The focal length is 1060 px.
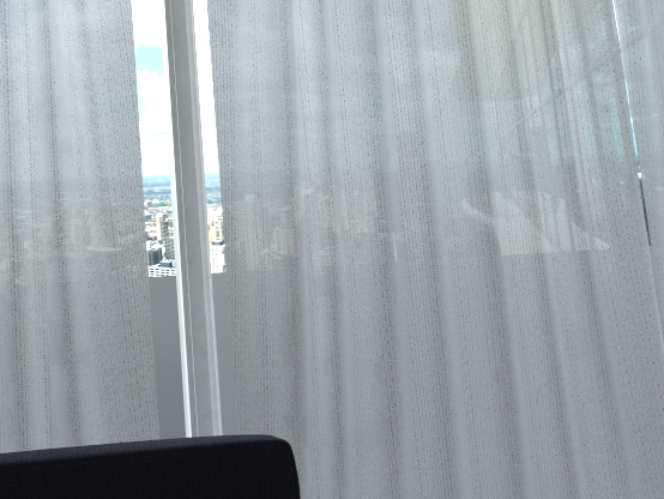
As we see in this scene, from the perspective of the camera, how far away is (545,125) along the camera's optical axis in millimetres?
2785

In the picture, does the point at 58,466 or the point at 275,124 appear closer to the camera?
the point at 58,466

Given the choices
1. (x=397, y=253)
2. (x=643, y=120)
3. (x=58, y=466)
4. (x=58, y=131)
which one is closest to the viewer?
(x=58, y=466)

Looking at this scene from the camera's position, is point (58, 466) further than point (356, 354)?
No

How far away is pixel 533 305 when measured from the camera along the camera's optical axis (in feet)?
8.90

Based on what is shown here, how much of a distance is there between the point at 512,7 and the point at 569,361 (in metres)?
0.93

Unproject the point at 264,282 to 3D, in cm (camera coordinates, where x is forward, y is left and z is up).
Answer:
(257, 16, -8)

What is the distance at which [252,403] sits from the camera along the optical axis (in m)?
2.52

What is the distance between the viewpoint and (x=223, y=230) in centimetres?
276

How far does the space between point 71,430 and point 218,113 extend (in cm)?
82

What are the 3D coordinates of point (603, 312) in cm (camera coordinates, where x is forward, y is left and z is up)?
(276, -69, -16)

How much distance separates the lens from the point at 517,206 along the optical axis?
275cm

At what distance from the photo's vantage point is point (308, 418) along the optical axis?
8.32ft

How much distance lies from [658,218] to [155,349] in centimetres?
135

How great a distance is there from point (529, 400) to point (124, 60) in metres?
1.31

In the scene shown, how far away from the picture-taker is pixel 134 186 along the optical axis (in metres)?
2.54

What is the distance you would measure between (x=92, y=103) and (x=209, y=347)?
0.66 metres

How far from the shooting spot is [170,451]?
1.86m

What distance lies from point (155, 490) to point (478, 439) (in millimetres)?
1054

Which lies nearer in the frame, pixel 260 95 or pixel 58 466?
pixel 58 466

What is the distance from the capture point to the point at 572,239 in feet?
8.98

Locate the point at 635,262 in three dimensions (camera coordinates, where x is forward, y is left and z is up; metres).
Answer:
(2.79, -0.78, -0.03)

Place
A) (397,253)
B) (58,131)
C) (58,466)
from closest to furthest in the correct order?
(58,466) < (58,131) < (397,253)
